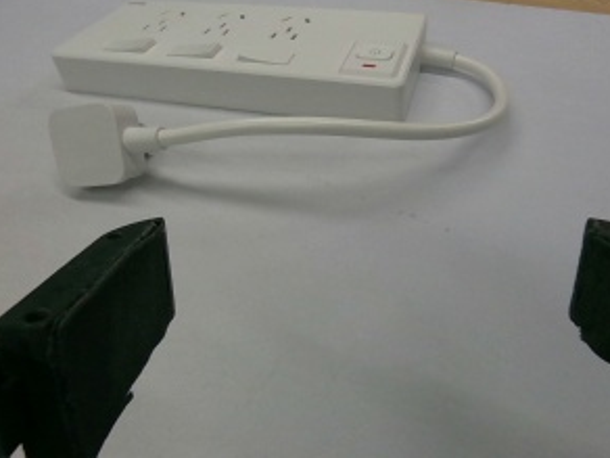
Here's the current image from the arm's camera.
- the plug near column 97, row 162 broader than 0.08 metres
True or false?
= false
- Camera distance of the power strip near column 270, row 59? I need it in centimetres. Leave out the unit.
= 23.8
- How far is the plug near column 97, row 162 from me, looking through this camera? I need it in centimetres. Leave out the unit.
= 19.6
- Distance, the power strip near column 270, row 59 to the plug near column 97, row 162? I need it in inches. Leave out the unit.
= 3.9
